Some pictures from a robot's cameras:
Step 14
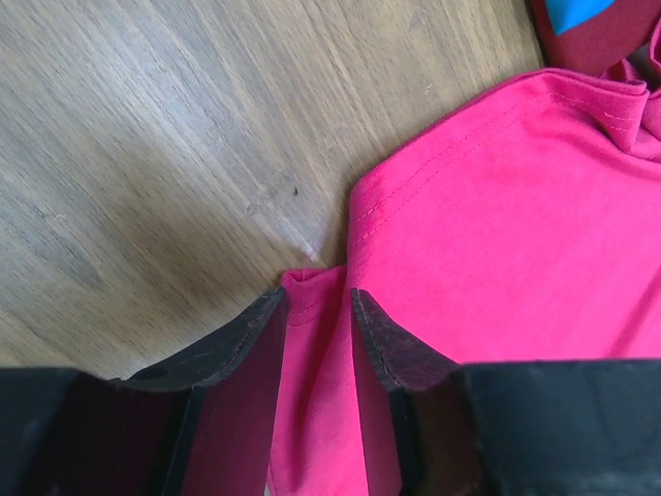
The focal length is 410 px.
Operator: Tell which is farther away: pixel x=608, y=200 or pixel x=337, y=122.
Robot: pixel x=608, y=200
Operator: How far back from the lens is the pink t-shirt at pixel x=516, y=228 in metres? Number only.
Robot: 0.210
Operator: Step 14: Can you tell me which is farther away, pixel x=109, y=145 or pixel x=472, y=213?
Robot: pixel x=472, y=213
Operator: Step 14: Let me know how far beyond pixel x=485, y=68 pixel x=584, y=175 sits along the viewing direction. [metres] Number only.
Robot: 0.041
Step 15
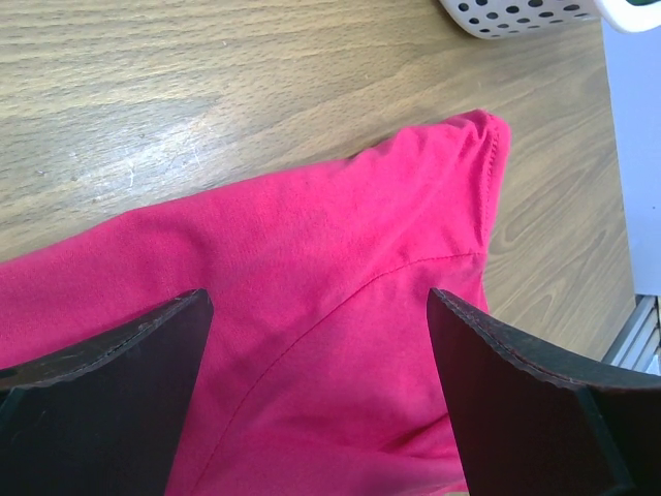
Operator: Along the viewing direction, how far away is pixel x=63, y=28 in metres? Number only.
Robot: 0.126
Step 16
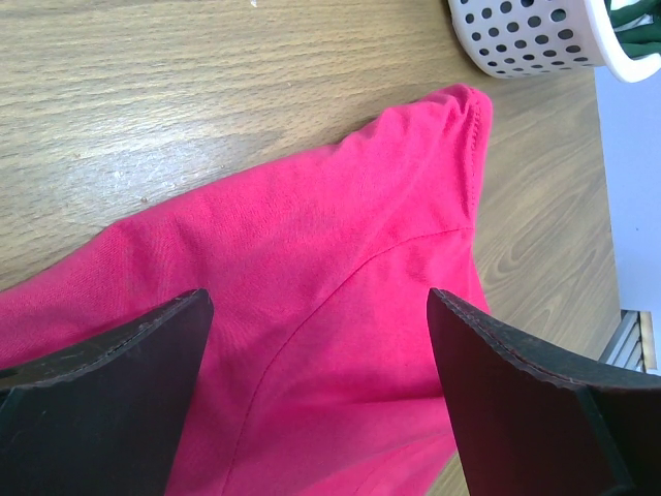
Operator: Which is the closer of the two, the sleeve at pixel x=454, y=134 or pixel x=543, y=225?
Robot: sleeve at pixel x=454, y=134
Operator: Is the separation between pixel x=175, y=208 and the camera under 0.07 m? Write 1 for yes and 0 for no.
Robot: 0
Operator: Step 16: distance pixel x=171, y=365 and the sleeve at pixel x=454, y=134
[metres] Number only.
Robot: 0.189
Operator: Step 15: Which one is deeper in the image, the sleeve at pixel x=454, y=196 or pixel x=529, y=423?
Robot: sleeve at pixel x=454, y=196
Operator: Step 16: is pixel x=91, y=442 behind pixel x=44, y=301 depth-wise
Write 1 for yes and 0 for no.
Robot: 0
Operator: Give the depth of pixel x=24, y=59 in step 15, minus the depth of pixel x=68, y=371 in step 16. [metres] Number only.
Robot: 0.044
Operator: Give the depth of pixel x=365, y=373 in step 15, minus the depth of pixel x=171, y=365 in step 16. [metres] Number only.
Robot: 0.078
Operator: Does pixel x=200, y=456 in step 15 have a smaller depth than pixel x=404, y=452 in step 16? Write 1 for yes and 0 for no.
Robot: 1
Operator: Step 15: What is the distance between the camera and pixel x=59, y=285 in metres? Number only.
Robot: 0.121
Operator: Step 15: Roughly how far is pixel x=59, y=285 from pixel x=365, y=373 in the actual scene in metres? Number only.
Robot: 0.131
